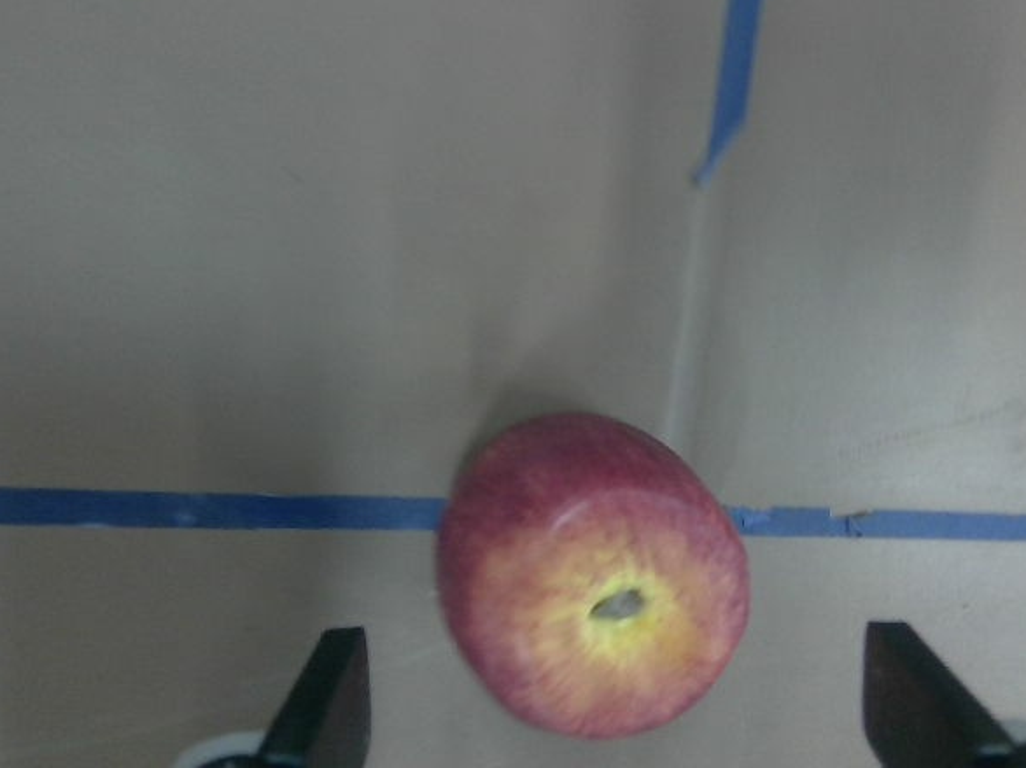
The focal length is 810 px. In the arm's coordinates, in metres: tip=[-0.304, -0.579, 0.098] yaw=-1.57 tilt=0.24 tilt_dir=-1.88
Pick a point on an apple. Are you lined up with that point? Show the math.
Apple: at (548, 571)
Where the gripper would land: (552, 542)
Gap right in the image ~ -0.001 m
Gap up in the image ~ -0.007 m
Image right, in the arm's axes = (cos(yaw), sin(yaw)) = (cos(-1.57), sin(-1.57)) = (0.001, -1.000)
Image up, in the arm's axes = (-sin(yaw), cos(yaw)) = (1.000, 0.001)
Move = gap right * image right + gap up * image up = -0.001 * (0.001, -1.000) + (-0.007) * (1.000, 0.001) = (-0.007, 0.001) m
New position = tip + move = (-0.304, -0.579) + (-0.007, 0.001) = (-0.311, -0.578) m
Distance to move = sqrt((-0.007)**2 + 0.001**2) = 0.007 m
Lined up (within 0.02 m)? 0.007 < 0.02, so yes
